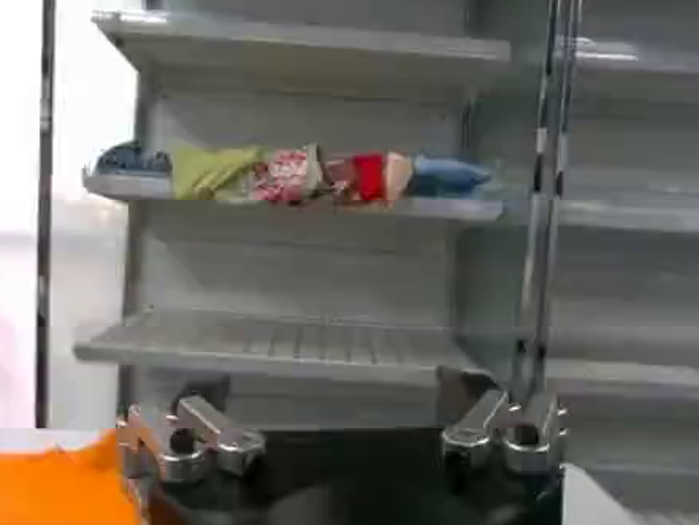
- pixel 430,211 camera depth: 4 ft
- pixel 99,254 to pixel 642,49 dist: 5 ft
- pixel 83,306 range from camera: 5 ft
- pixel 24,27 depth (from camera): 5 ft
- pixel 214,72 / pixel 650,460 distance: 5 ft
